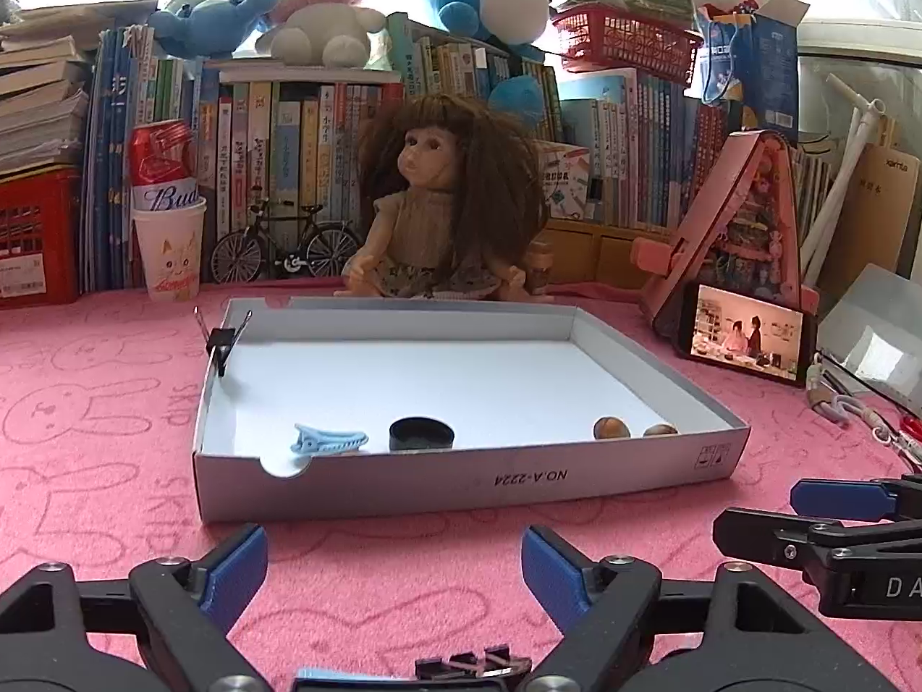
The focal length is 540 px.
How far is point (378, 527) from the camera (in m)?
0.232
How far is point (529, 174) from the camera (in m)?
0.490
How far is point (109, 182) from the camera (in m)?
0.490
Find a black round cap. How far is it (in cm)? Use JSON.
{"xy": [421, 433], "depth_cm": 29.0}
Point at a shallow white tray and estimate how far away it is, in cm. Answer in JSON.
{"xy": [460, 478], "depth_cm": 23.5}
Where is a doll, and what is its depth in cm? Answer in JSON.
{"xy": [444, 200], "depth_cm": 51.4}
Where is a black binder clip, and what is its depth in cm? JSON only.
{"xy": [221, 341], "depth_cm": 31.7}
